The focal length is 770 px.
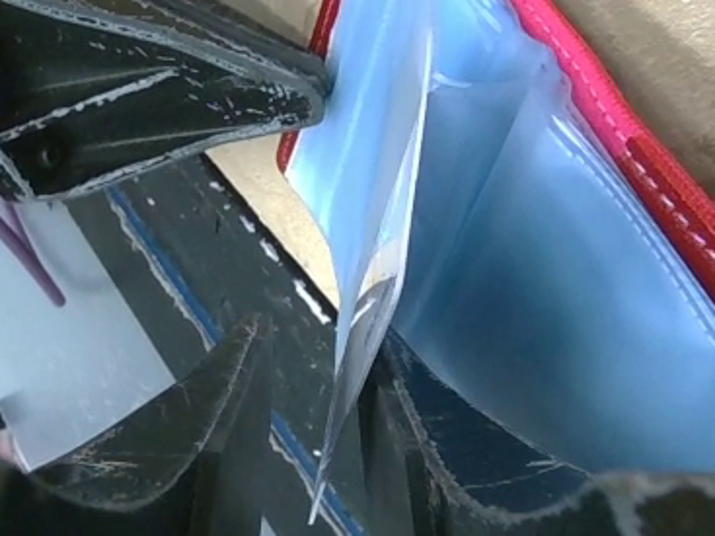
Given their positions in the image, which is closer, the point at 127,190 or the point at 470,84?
the point at 470,84

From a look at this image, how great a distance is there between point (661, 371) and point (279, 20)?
137 mm

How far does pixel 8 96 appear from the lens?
180 millimetres

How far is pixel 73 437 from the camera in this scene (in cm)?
51.5

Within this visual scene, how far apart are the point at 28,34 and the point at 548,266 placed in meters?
0.126

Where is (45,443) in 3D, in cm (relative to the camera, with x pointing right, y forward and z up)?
(-24.5, 59.3, -13.8)

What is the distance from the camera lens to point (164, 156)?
19.3cm

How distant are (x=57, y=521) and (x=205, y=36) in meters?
0.147

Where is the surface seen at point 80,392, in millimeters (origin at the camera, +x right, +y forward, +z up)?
(-170, 464, -76)

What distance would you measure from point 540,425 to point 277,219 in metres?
0.115

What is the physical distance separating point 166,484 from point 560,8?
115 mm

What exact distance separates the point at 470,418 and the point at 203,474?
3.3 cm

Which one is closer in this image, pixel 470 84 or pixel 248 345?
pixel 248 345

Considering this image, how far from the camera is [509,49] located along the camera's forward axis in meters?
0.139

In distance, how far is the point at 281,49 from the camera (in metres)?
0.181

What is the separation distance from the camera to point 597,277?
0.449 ft

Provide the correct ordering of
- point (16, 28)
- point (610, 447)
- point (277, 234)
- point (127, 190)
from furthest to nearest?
point (127, 190) > point (277, 234) > point (16, 28) > point (610, 447)

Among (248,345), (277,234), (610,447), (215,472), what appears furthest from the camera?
(277,234)

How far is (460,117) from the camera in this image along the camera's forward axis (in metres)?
0.151

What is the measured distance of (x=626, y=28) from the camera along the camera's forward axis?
13.4 cm

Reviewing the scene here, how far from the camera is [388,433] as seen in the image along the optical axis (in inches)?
3.93

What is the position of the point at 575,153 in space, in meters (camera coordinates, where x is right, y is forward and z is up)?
(0.038, 0.134, 0.020)

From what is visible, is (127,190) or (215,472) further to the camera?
(127,190)
